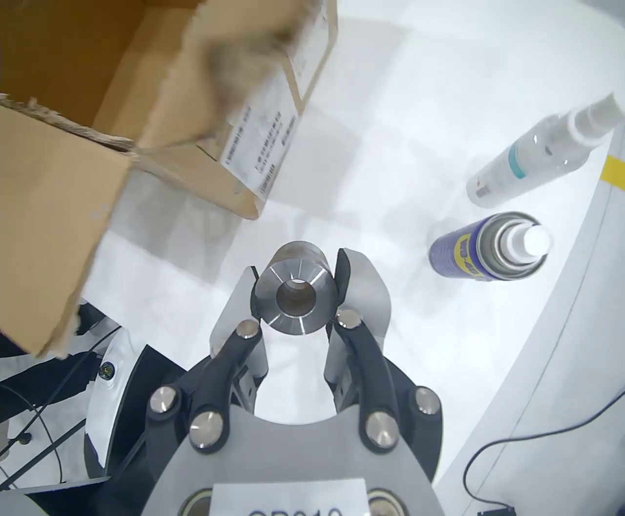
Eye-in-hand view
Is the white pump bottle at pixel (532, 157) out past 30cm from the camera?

No.

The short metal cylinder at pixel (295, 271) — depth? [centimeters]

10.5

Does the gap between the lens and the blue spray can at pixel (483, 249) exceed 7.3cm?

Yes.

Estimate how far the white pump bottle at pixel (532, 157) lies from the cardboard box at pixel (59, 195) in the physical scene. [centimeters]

28.4

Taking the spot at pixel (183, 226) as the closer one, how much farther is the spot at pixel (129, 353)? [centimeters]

33.8

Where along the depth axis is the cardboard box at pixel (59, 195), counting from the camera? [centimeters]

12.1

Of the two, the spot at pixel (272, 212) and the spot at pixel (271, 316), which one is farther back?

spot at pixel (272, 212)

